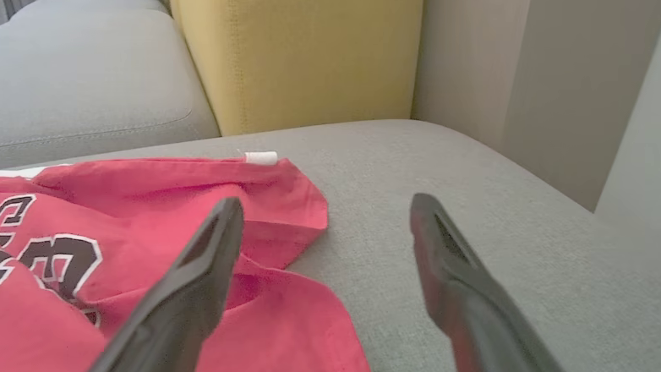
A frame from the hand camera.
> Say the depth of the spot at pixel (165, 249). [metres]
0.260
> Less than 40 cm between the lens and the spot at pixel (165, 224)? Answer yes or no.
yes
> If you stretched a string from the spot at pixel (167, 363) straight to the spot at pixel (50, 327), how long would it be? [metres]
0.165
